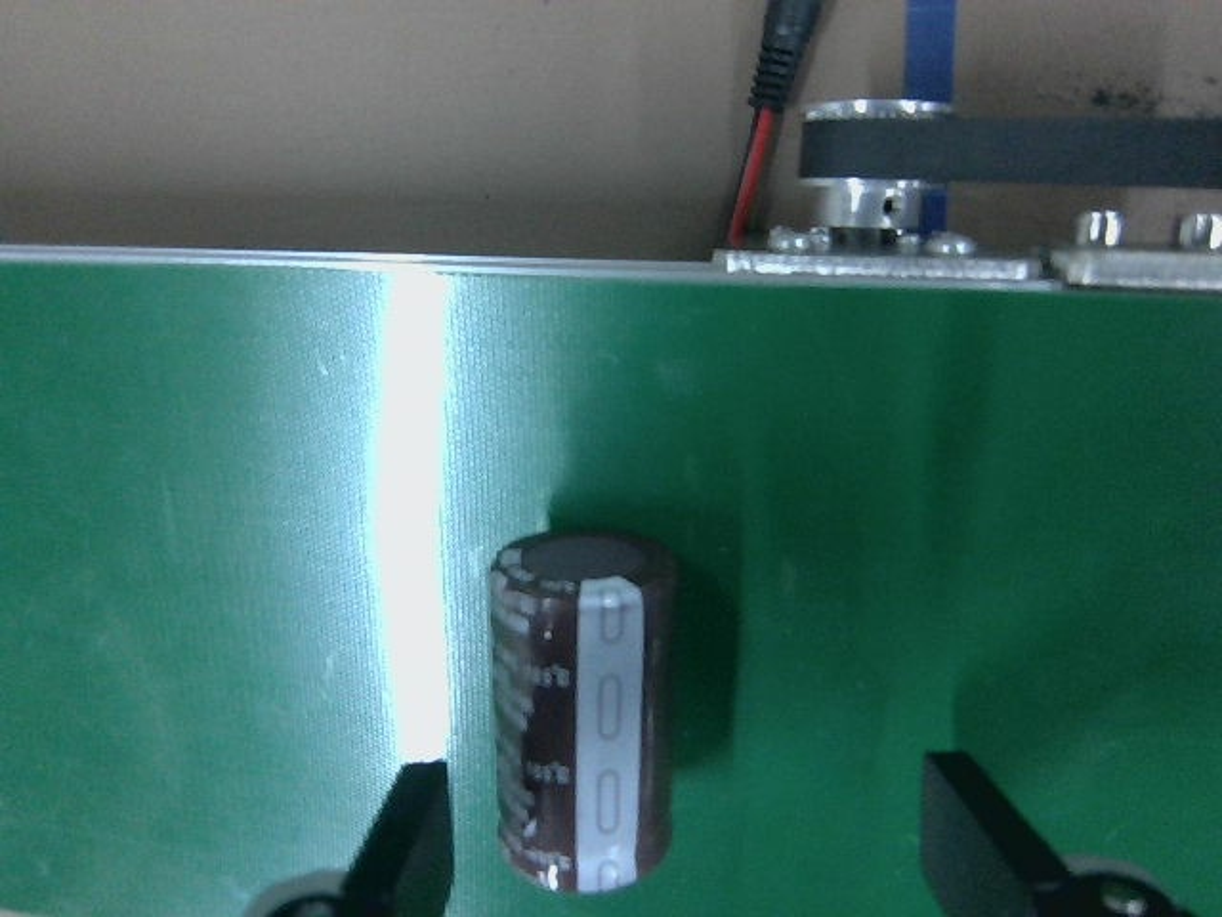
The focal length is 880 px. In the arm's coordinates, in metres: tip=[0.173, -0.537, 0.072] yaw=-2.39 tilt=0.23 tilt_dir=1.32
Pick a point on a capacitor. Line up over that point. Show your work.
Capacitor: at (583, 600)
Spot straight below the gripper: (682, 784)
Offset right in the picture ~ -0.011 m
Offset up in the picture ~ 0.043 m
Picture right, in the arm's axes = (cos(yaw), sin(yaw)) = (cos(-2.39), sin(-2.39)) = (-0.731, -0.683)
Picture up, in the arm's axes = (-sin(yaw), cos(yaw)) = (0.683, -0.731)
Move = offset right * picture right + offset up * picture up = -0.011 * (-0.731, -0.683) + 0.043 * (0.683, -0.731) = (0.037, -0.024) m
New position = tip + move = (0.173, -0.537) + (0.037, -0.024) = (0.210, -0.561) m
Distance to move = sqrt(0.037**2 + (-0.024)**2) = 0.044 m
Lined up already (within 0.02 m)? 0.044 >= 0.02, so no
